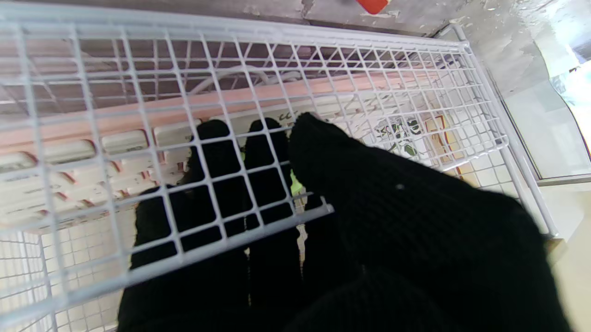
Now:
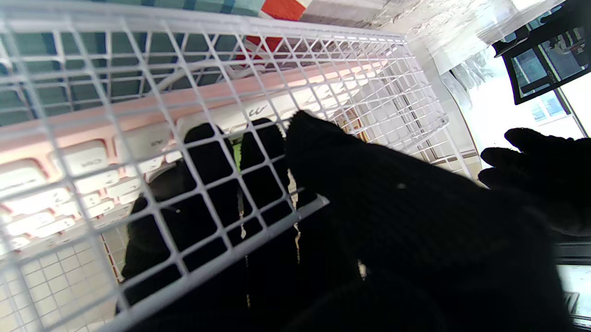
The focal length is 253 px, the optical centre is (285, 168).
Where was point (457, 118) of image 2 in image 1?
[572, 132]
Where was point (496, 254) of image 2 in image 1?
on the gripper
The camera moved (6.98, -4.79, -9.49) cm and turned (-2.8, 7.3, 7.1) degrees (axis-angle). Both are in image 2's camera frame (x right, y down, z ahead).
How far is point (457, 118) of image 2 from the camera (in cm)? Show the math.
Same point in image 1: (572, 132)
Lens distortion: too large to triangulate
Estimated depth ≈ 77.2 cm
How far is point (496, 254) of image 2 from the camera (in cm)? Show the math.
Same point in image 1: it moves with the camera, so can't triangulate
Estimated depth ≈ 4.6 cm
